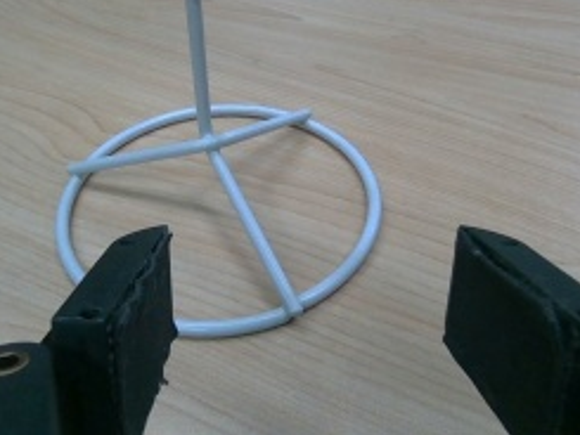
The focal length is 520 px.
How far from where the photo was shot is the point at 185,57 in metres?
0.310

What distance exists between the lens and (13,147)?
24.8 cm

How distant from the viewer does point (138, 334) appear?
7.6cm

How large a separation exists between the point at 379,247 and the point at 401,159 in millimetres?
57

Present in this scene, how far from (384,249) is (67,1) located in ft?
1.016

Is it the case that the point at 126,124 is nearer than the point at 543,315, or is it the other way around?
the point at 543,315

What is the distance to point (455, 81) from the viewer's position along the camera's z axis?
29.1 cm

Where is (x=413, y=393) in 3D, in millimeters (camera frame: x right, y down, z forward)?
(38, 55, 161)

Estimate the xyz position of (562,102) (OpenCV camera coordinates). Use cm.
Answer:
(14.2, -6.0, 27.6)

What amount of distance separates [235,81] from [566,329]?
0.809 feet

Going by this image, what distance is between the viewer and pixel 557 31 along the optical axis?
1.093 feet

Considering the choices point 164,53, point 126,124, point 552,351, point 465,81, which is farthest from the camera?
point 164,53

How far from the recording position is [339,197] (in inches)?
8.82

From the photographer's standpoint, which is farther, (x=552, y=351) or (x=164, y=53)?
(x=164, y=53)

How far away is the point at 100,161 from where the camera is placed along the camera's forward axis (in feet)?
0.728

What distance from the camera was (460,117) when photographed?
0.267 meters

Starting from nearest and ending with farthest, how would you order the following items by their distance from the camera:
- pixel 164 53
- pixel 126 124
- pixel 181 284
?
pixel 181 284 < pixel 126 124 < pixel 164 53

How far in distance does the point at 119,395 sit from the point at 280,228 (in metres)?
0.145

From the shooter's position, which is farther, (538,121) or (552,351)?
(538,121)

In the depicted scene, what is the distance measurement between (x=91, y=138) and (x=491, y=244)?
0.214m

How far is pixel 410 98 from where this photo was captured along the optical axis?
0.914ft

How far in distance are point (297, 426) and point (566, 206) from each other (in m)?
0.149

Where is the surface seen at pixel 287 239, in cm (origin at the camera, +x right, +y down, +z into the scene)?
(-0.1, 0.9, 20.6)
